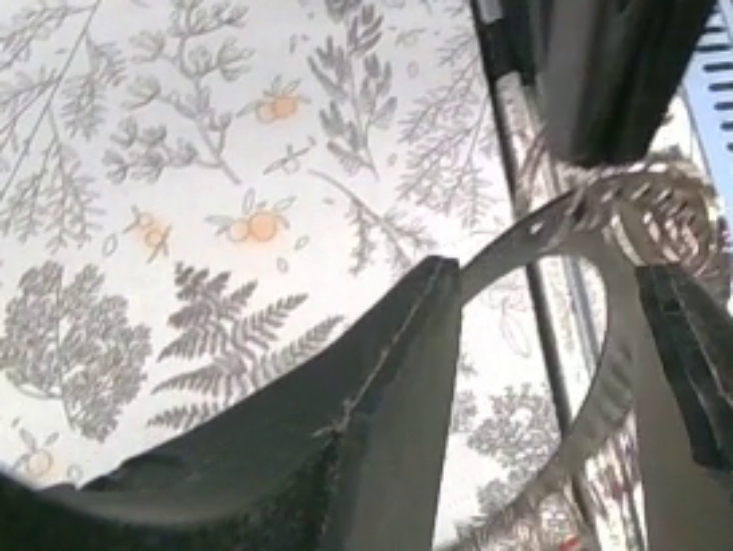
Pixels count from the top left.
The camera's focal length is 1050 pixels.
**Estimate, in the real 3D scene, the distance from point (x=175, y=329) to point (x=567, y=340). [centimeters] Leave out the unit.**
15.9

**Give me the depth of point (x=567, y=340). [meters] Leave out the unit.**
0.442

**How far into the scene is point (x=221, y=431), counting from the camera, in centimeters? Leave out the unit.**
9.0

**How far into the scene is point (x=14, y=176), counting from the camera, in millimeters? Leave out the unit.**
464

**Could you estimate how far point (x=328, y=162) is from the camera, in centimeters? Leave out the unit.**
46.8

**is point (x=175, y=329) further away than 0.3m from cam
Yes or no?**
yes

